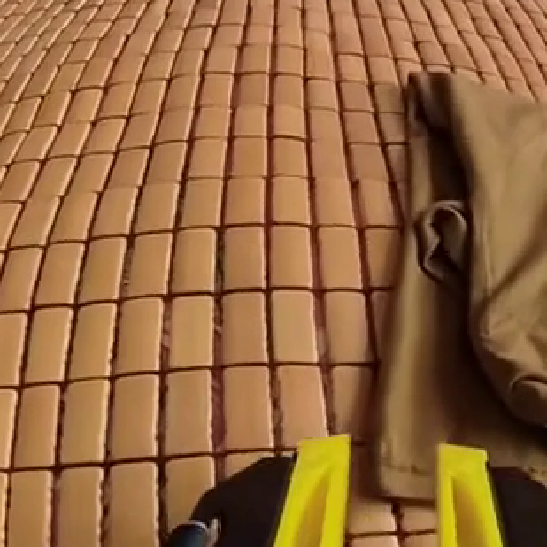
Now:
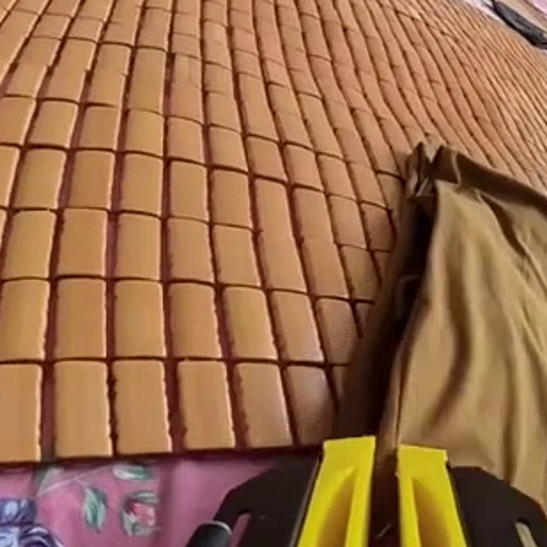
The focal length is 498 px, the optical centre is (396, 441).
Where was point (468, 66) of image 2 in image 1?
out of view
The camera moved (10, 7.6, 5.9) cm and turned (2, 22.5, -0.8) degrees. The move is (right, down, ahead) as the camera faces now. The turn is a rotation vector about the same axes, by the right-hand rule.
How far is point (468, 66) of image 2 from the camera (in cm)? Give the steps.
In image 1: out of view, so can't triangulate
Depth by eye ~ 54.1 cm
